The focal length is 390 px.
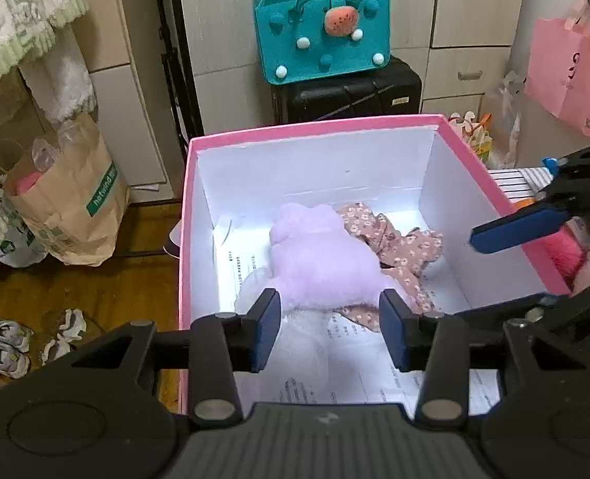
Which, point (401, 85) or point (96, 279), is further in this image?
point (96, 279)

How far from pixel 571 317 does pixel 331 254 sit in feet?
0.540

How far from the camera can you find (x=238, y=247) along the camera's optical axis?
0.341m

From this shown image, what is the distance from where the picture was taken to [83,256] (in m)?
0.935

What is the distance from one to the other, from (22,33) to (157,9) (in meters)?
0.556

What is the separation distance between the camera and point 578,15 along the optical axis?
0.686 metres

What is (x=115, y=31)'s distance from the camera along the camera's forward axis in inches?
34.03

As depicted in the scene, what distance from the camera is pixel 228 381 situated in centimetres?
7.5

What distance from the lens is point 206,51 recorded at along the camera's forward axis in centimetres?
87.5

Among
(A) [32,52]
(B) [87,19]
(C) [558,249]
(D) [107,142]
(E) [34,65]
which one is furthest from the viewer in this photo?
(D) [107,142]

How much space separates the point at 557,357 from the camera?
7.6cm

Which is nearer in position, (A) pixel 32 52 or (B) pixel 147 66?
(A) pixel 32 52

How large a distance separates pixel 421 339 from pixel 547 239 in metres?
0.256

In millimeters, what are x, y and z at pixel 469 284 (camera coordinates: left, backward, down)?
(-137, -283, 37)

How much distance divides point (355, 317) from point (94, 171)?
88.8 centimetres

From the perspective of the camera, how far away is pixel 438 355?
83 millimetres

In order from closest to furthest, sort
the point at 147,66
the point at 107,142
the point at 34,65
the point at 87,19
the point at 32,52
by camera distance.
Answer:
the point at 32,52 → the point at 34,65 → the point at 87,19 → the point at 147,66 → the point at 107,142

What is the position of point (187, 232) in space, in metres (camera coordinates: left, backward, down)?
(0.063, -0.221, -0.004)

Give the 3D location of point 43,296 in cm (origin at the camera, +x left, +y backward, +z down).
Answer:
(82.9, -107.1, 20.4)

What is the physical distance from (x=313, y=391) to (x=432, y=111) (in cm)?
117.9

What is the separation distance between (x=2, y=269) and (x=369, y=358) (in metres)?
1.438

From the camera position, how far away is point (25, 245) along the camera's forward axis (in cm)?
91.1
